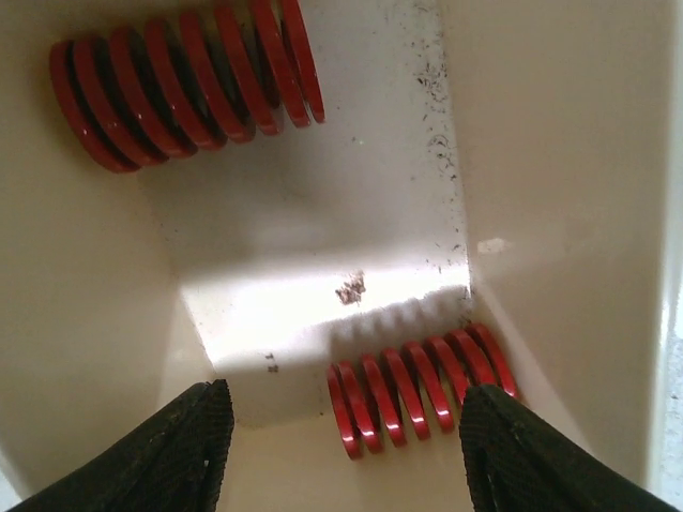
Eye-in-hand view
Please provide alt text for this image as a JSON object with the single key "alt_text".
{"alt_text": "Two red coil springs lying in a cream-coloured bin with dark specks on its bottom, with two black gripper fingers at the lower edge."}

Guess how far the large spring at (186,79) is from the lens. I need it in millimeters. Answer in a sentence.
The camera is separated from the large spring at (186,79) by 102 millimetres.

Between the white tray at (557,160) and the small red spring at (416,390), what's closest to the camera? Answer in a sentence.
Of the white tray at (557,160) and the small red spring at (416,390), nearest the camera position is the white tray.

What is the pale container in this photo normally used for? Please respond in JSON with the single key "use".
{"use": "Holding or storing items"}

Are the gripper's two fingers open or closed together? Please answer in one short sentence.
The gripper's two fingers are open.

